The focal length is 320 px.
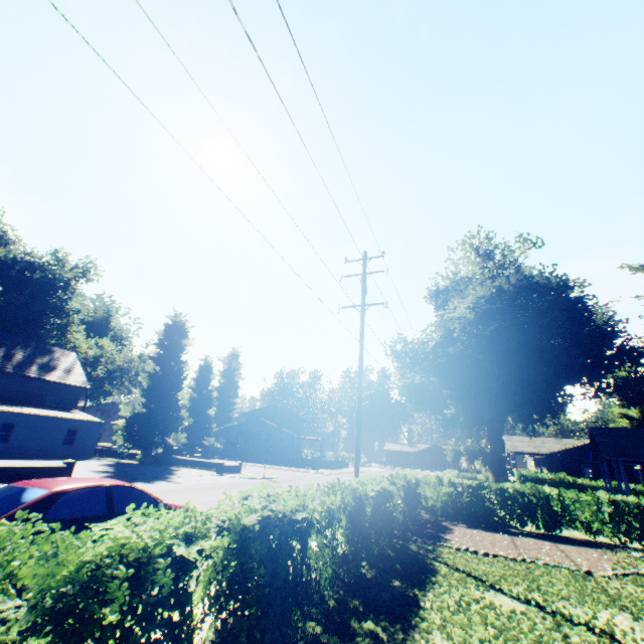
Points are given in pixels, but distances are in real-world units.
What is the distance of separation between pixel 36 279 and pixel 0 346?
15.2 metres

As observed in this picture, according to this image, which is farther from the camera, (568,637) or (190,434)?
(190,434)

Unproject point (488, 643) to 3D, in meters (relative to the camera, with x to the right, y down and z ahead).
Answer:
(2.54, 4.91, 4.91)

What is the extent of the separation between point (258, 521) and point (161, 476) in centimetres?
2229

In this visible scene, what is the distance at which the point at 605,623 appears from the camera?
5805 millimetres

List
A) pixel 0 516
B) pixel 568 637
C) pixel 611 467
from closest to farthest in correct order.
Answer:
pixel 0 516 → pixel 568 637 → pixel 611 467

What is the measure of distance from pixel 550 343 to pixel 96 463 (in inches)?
1644

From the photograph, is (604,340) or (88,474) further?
(604,340)

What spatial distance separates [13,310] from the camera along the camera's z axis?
35.8m

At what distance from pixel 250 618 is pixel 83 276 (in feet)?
186

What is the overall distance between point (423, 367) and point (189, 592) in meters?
29.3

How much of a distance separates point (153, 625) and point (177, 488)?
17256mm

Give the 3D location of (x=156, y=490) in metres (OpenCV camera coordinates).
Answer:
(-8.20, 8.35, 15.95)

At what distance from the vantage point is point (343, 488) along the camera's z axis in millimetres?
6555

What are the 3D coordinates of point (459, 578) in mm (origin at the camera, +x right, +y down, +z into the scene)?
(3199, 5965, 7500)

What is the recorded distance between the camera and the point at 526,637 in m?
5.11

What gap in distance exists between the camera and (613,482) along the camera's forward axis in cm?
3534

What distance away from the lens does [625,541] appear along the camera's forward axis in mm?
12508

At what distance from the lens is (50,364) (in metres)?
34.7

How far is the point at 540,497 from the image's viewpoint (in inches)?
545

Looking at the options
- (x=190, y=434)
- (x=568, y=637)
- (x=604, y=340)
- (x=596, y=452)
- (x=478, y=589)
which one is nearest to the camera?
(x=568, y=637)

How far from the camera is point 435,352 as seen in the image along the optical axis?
29703 millimetres
